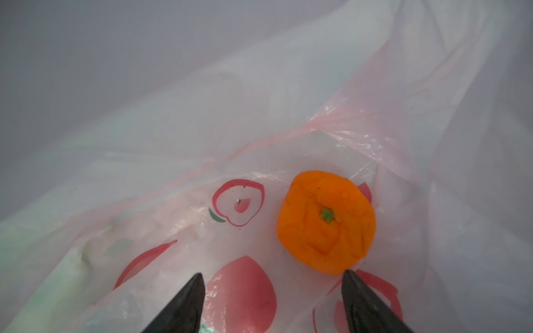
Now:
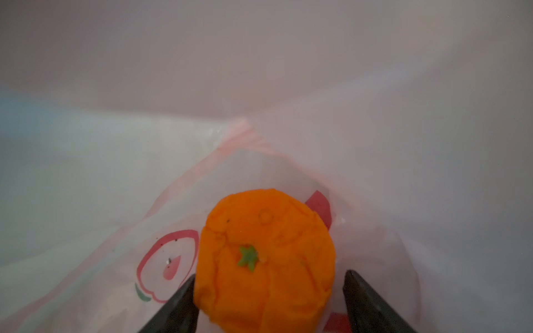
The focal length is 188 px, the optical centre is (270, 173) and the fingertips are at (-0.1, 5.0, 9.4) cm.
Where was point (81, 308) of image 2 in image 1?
[160, 214]
